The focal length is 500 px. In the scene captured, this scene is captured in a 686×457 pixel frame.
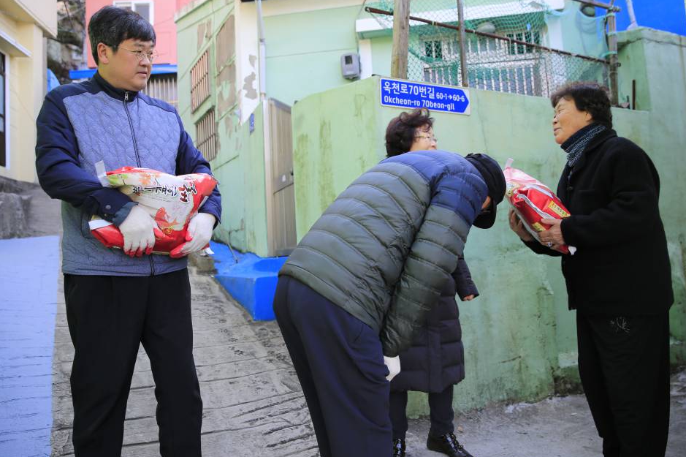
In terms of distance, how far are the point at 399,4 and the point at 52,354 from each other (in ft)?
11.9

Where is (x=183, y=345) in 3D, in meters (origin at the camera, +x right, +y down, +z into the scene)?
(-0.65, 0.48, 2.08)

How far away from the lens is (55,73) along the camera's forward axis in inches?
652

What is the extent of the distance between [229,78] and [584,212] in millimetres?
6858

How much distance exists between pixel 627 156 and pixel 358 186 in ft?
4.78

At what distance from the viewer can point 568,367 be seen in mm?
4053

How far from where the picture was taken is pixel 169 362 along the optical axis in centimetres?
204

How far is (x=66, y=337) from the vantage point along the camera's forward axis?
389 centimetres

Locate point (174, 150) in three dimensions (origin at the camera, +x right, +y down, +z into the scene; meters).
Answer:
(-0.75, -0.34, 2.24)

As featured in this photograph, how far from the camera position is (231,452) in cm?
284

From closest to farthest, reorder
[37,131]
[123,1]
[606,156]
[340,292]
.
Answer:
[340,292]
[37,131]
[606,156]
[123,1]

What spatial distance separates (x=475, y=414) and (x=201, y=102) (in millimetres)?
8014

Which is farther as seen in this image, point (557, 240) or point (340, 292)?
point (557, 240)

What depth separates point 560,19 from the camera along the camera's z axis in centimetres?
617

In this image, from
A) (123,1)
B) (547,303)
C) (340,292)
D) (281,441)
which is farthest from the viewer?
(123,1)

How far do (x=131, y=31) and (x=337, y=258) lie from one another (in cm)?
127

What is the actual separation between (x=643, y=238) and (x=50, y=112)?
2.70 meters

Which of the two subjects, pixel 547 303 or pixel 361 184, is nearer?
pixel 361 184

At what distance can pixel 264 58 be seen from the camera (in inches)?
319

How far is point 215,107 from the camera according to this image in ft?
29.2

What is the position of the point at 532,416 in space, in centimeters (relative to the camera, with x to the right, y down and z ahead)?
(138, 137, 367)

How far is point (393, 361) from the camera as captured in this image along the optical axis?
1.72 meters

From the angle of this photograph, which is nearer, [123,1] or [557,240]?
[557,240]
